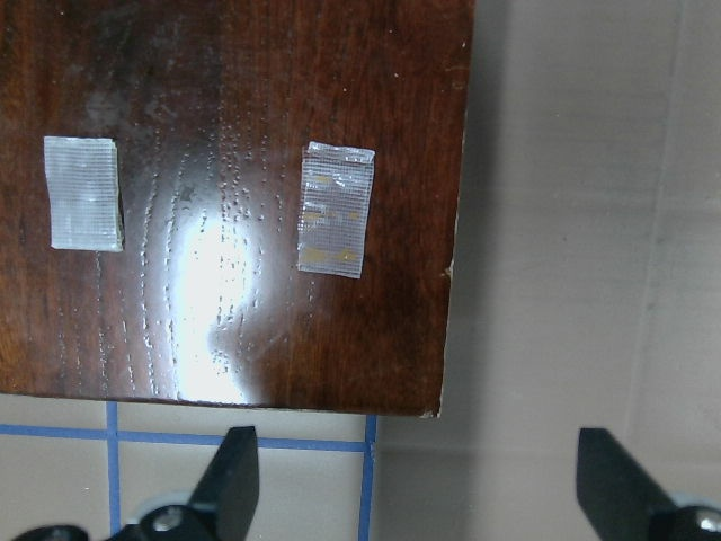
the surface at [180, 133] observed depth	24.0 centimetres
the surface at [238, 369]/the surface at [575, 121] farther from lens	The surface at [575, 121]
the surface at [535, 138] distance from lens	44.3 centimetres
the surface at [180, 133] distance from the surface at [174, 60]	3.2 centimetres
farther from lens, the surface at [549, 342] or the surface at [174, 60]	The surface at [549, 342]
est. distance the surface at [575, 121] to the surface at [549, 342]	19.2 centimetres
